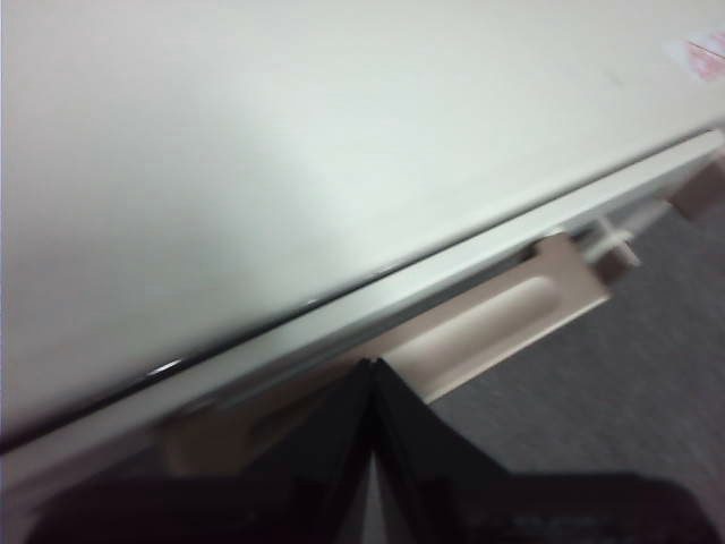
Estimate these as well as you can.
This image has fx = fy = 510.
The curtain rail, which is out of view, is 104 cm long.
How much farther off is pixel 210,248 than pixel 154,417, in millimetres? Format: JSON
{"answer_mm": 21}
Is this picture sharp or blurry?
It is rather blurry and dimly lit, with soft edges throughout.
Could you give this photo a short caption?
Close-up of a pale panel and beige handle
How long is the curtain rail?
104 cm
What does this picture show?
A close, tilted view shows a large whitish panel with a beige, handle-like piece along its edge, a dark grey surface beyond, and dark gripper fingers at the bottom.
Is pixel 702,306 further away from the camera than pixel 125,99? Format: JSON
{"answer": true}
